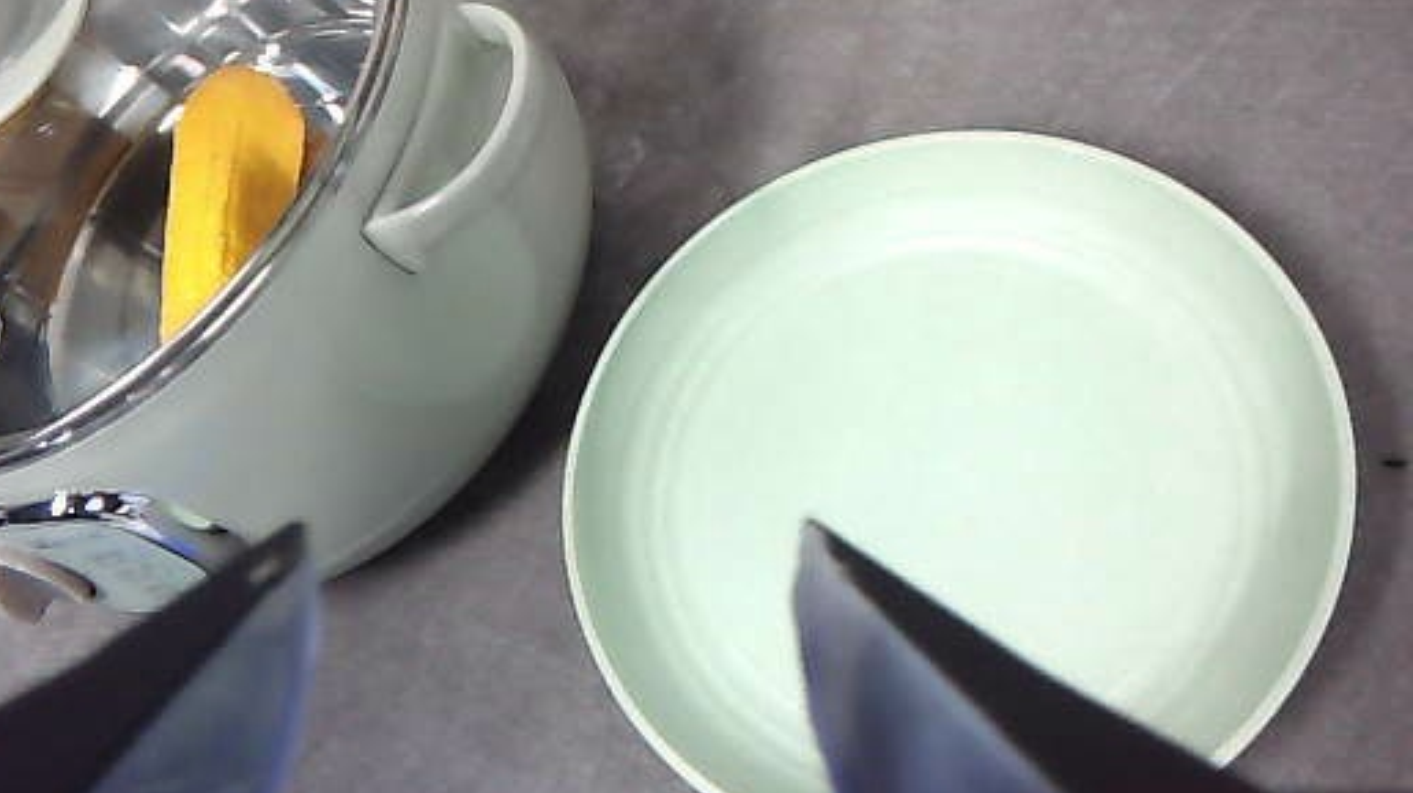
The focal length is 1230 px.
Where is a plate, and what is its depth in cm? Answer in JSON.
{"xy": [994, 352], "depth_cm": 35.0}
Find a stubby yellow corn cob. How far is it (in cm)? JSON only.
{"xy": [240, 133], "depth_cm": 41.4}
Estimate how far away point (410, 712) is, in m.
0.394
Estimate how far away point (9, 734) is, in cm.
8.5
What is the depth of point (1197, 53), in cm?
36.8
